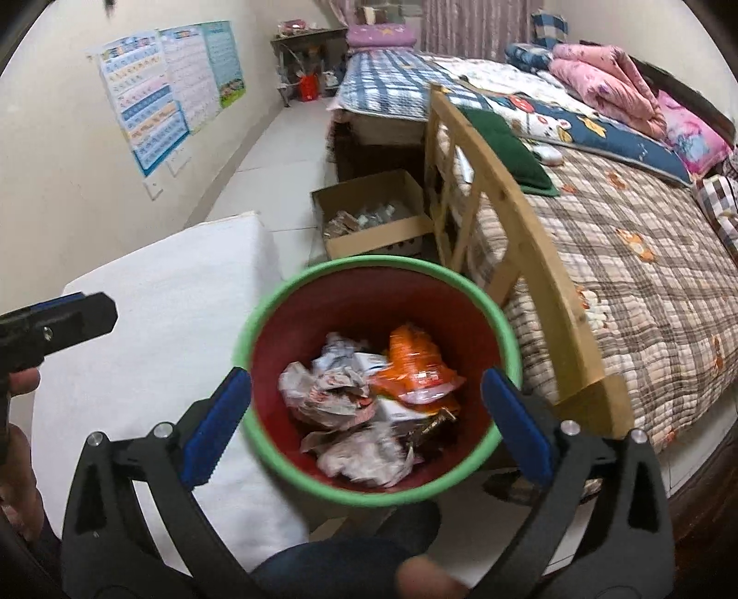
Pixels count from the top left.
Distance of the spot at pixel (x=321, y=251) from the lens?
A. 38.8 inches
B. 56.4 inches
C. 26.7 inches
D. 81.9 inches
A
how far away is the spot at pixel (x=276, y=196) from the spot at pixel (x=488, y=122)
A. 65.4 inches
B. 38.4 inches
B
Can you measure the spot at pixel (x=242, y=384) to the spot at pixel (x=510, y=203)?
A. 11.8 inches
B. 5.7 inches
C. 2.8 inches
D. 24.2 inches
A
